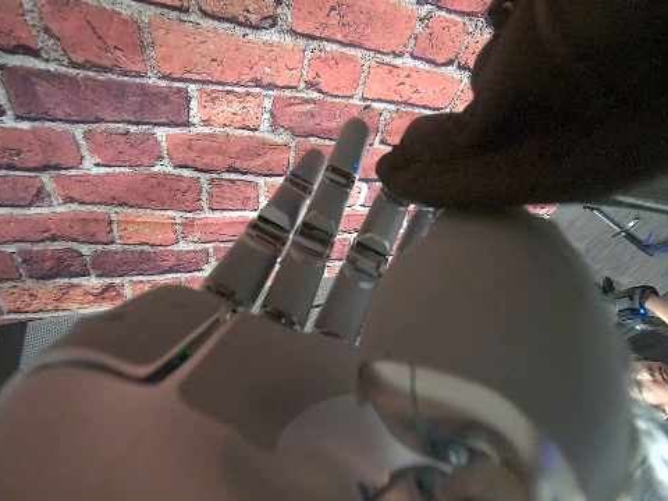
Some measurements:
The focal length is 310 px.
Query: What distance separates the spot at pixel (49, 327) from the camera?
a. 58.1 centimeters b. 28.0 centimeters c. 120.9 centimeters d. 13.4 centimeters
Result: c
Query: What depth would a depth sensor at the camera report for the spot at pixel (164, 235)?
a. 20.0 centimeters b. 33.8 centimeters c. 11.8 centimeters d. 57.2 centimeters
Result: d
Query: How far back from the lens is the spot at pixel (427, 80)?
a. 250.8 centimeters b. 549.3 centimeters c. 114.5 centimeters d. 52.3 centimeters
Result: d
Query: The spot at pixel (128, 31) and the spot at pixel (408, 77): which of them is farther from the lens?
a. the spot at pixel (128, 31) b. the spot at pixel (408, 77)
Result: b
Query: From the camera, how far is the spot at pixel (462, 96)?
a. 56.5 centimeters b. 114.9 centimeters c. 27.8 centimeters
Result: a
